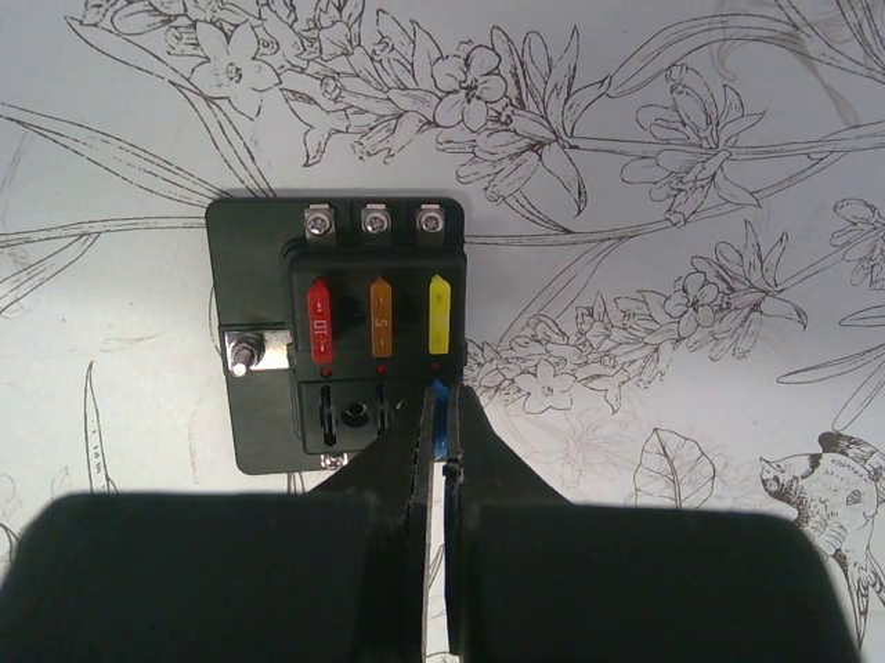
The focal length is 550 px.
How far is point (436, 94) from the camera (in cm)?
14.8
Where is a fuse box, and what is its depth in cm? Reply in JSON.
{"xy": [339, 290], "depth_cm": 14.8}
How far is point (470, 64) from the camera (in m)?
0.15
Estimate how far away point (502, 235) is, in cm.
16.4
